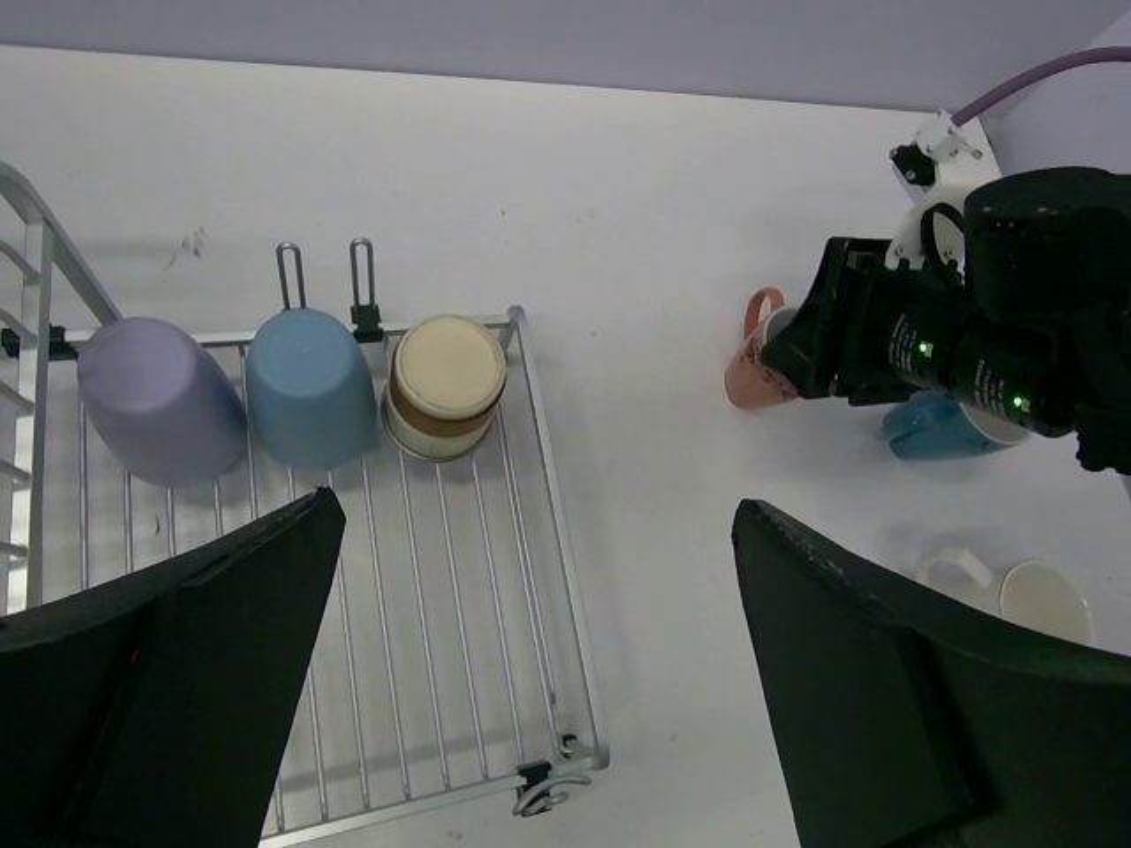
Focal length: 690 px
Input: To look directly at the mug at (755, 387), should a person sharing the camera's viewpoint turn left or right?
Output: right
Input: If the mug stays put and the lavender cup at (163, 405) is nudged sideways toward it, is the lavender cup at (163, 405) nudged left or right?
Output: right
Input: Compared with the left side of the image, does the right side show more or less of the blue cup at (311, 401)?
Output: less
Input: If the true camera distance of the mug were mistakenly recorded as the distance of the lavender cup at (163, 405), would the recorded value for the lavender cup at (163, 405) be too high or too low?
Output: too high
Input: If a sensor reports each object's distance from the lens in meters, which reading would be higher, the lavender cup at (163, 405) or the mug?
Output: the mug
